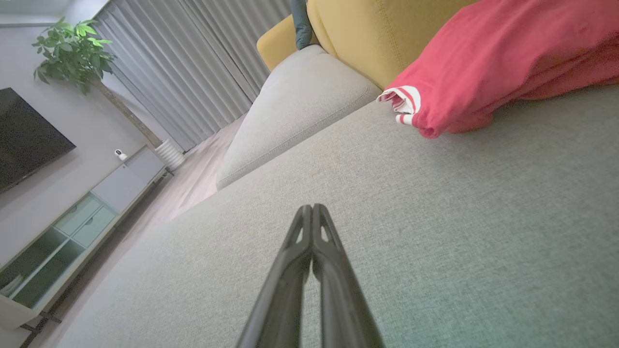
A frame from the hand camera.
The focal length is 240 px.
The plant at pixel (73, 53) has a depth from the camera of 241.6 cm.
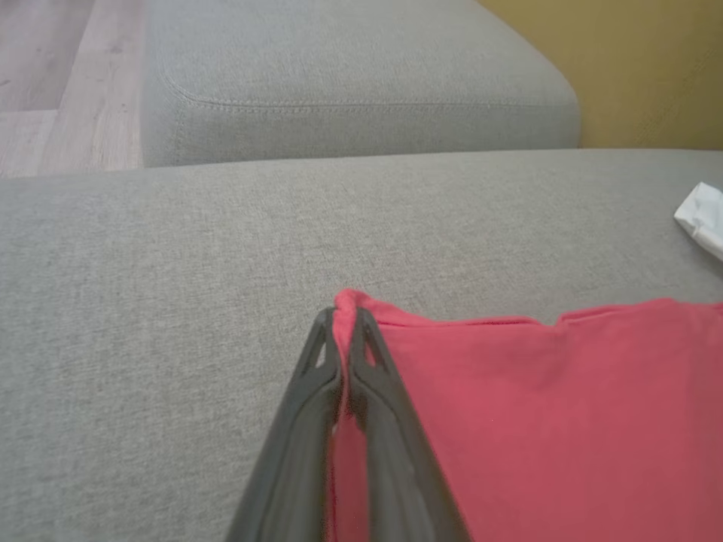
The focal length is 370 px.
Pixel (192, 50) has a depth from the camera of 37.5 cm.
